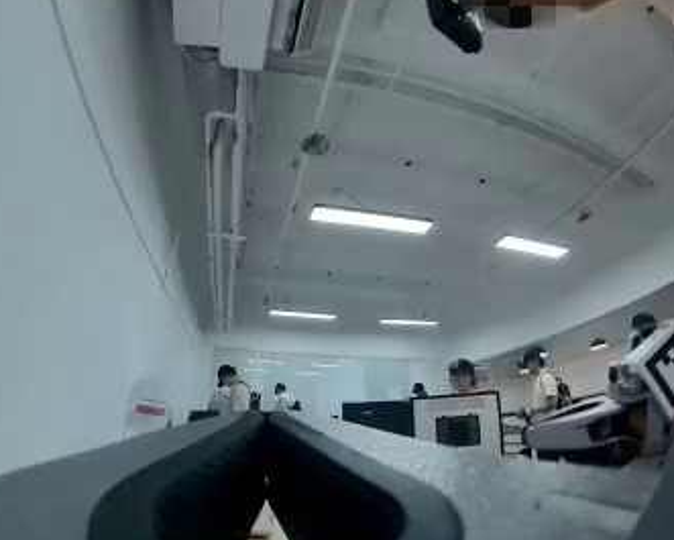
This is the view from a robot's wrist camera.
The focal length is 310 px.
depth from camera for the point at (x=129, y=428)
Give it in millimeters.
1677 mm
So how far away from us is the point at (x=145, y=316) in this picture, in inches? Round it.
79 in
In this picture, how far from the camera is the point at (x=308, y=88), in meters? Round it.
2.49 m
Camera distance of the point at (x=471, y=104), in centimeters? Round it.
261 cm
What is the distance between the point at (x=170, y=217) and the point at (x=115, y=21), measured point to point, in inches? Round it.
70 in
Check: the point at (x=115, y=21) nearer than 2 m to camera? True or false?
true
